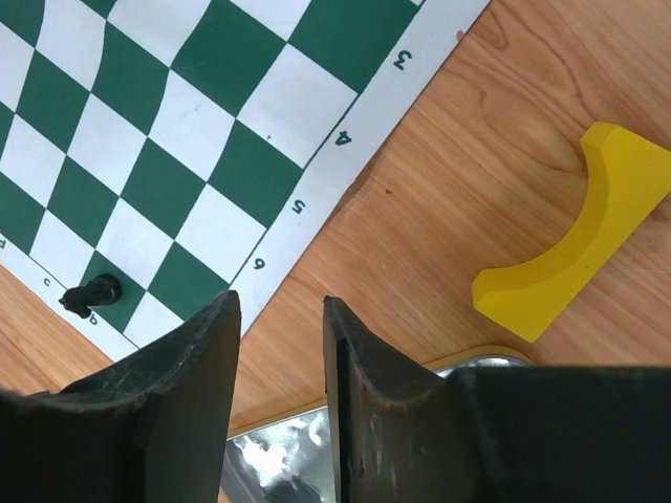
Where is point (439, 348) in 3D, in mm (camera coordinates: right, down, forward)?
(46, 44, 207)

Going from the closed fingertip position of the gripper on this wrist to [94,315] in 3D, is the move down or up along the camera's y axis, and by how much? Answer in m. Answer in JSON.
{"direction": "down", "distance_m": 0.021}

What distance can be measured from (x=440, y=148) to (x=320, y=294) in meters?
0.085

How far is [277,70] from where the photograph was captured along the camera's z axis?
0.602 feet

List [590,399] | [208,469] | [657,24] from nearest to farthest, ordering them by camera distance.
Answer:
[590,399] → [208,469] → [657,24]

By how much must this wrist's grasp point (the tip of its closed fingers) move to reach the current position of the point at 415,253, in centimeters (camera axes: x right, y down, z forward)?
(5.3, -1.6, 4.8)

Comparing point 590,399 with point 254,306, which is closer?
point 590,399

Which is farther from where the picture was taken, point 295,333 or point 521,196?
point 295,333

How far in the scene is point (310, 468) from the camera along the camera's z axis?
0.243m

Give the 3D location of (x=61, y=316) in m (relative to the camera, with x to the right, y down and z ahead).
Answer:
(-0.168, 0.040, 0.261)

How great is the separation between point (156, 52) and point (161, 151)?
0.044m

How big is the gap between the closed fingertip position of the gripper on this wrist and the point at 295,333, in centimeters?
7.9

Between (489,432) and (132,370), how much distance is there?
68mm

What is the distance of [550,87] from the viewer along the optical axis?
0.165 meters

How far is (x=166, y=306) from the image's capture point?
237 millimetres

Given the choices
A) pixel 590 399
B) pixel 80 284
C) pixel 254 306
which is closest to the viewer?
pixel 590 399

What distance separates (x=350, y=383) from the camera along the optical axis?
0.075 m

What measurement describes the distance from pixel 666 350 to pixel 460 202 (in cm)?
9.7

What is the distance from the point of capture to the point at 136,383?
0.237 ft

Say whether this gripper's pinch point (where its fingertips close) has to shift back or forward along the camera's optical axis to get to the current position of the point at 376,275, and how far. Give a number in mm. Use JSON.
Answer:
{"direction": "forward", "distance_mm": 55}

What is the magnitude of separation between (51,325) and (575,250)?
0.930 ft

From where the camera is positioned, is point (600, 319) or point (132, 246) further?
point (132, 246)

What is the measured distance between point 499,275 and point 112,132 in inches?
7.43

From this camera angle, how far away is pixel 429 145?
0.594 ft

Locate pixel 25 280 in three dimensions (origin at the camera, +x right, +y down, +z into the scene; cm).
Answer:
(-18.9, 1.8, 25.8)

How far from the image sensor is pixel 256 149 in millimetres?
196

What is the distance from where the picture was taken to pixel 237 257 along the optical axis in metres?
0.217
